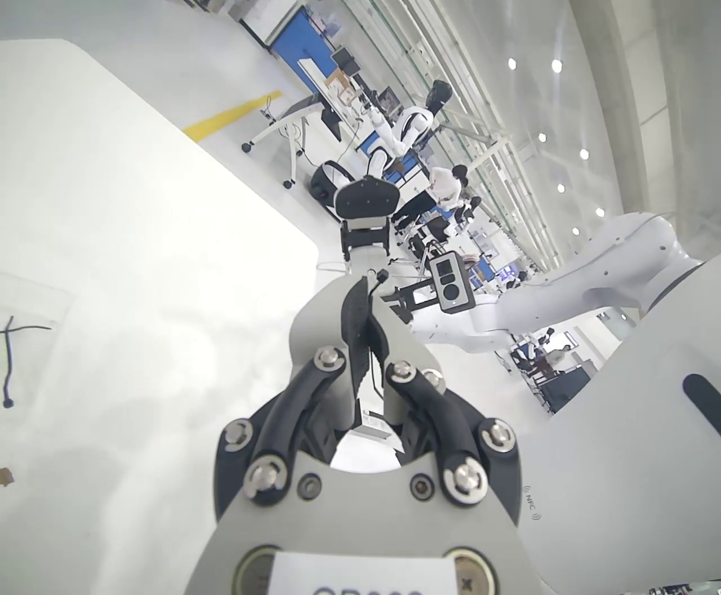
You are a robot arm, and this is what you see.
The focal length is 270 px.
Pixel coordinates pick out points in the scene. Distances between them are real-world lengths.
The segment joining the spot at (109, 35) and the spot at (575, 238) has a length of 690 cm.
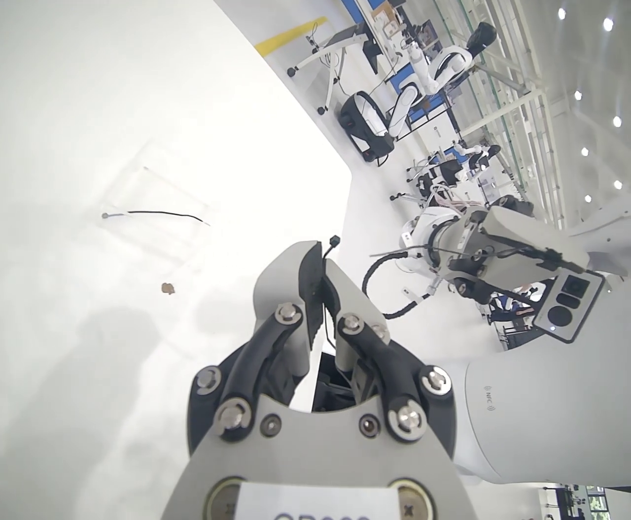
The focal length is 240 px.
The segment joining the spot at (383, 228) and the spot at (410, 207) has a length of 118 cm.
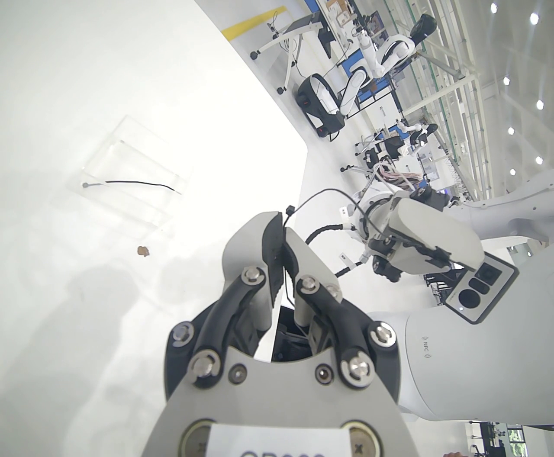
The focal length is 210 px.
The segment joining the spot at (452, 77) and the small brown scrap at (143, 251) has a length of 661 cm.
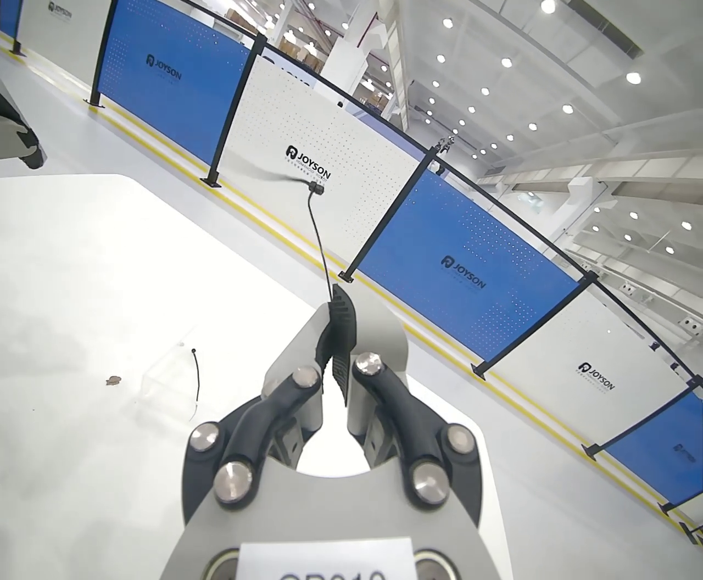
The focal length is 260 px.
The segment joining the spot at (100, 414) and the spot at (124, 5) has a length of 240 cm.
